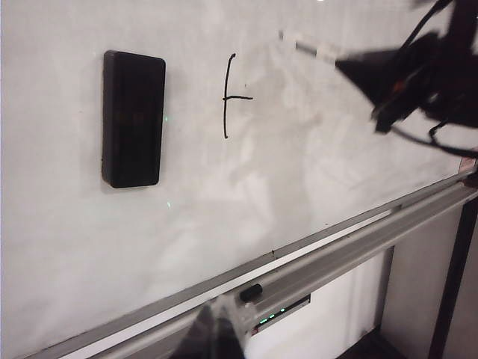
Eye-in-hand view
<question>Give me the direct distance from the black rectangular eraser at (133, 78) to the whiteboard at (93, 250). Use millimetres.</question>
<answer>184 mm</answer>
<question>Work out how long the black rectangular eraser at (133, 78) is. Use millimetres.</question>
<answer>124 mm</answer>
<question>Depth check: which is nearer the camera, the whiteboard or the black rectangular eraser at (133, 78)?</question>
<answer>The black rectangular eraser</answer>
